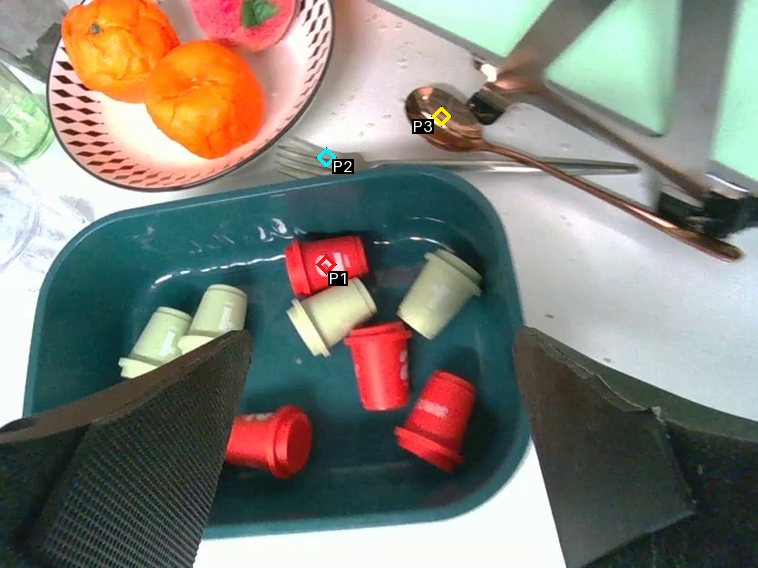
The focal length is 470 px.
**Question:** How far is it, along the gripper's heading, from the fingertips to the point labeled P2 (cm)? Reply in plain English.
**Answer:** I'd say 18.3 centimetres.

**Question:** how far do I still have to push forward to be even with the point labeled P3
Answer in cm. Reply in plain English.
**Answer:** Looks like 18.2 centimetres.

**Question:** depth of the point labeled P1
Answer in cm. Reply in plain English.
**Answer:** Close to 26.0 centimetres.

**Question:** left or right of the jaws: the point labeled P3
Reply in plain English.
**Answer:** Right, no doubt.

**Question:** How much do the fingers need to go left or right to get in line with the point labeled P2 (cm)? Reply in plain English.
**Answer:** Estimate: 3.2 centimetres left.

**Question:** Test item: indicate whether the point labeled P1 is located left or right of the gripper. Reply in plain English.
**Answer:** Looks like left.

